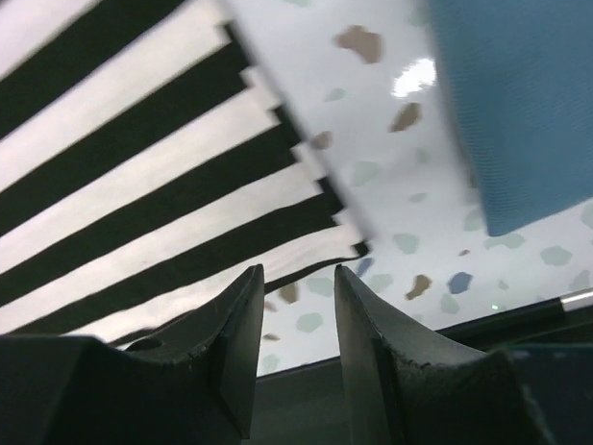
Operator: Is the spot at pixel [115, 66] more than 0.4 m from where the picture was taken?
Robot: Nope
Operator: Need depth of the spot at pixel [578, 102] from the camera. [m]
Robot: Roughly 0.123 m from the viewpoint.
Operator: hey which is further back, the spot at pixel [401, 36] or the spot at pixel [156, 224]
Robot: The spot at pixel [156, 224] is further away.
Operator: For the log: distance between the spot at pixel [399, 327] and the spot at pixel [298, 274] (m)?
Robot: ~0.133 m
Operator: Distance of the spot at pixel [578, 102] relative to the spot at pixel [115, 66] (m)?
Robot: About 0.180 m apart.
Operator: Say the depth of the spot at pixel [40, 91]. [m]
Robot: Estimated at 0.177 m.
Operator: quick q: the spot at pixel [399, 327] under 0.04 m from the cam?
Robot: Nope
